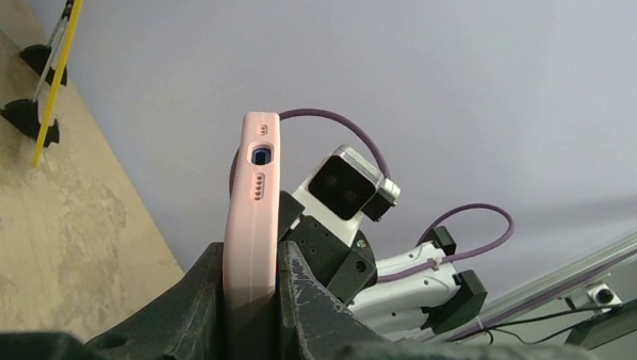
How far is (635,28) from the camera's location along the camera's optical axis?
790 millimetres

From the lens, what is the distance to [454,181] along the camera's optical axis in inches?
32.45

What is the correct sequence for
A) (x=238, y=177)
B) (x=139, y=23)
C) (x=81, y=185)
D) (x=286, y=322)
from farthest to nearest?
(x=139, y=23)
(x=81, y=185)
(x=238, y=177)
(x=286, y=322)

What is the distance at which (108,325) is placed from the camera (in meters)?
0.518

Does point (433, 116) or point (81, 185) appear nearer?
point (81, 185)

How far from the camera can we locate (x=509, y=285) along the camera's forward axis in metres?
0.860

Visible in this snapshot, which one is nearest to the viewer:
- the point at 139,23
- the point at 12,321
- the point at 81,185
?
the point at 12,321

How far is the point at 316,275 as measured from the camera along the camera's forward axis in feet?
1.041

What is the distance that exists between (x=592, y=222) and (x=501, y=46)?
0.352 metres

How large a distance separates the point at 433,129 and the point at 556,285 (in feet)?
1.156

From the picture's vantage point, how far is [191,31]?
76.6 centimetres

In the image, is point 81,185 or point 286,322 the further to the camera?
point 81,185

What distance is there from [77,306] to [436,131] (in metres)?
0.611

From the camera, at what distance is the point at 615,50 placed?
2.610 feet

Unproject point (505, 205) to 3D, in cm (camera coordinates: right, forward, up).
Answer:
(32.7, 83.4, -4.4)

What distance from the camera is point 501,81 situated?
0.797 m

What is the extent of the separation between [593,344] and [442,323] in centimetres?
42.9

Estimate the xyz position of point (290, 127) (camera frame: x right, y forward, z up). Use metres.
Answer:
(-0.051, 0.799, 0.092)

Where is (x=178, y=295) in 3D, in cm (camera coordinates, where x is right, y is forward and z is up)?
(-2.9, 9.4, -2.4)

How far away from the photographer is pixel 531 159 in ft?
2.696

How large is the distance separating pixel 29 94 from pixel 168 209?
31.0 centimetres

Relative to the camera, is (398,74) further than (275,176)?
Yes

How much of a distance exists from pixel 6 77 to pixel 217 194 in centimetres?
37.6
